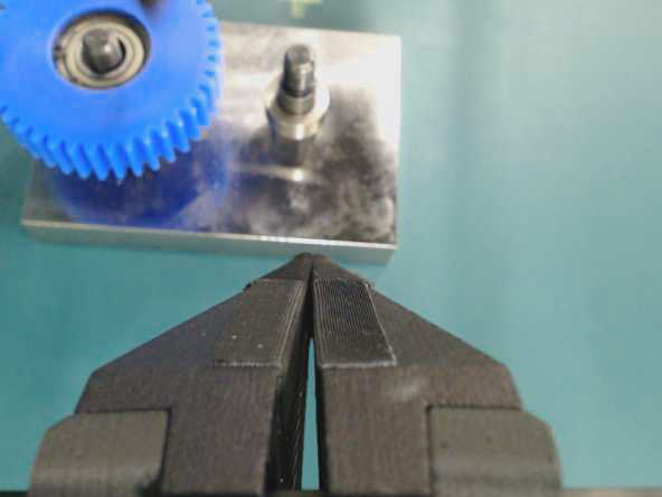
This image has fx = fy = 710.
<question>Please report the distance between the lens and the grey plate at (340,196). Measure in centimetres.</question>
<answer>29.0cm.</answer>
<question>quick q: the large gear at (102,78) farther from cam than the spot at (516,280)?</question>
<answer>Nope.</answer>
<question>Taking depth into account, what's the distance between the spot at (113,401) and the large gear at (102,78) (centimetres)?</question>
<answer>19.2cm.</answer>
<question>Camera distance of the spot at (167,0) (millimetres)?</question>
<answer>255mm.</answer>
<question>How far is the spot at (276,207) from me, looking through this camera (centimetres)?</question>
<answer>28.6cm.</answer>
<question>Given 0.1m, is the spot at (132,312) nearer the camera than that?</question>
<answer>Nope.</answer>
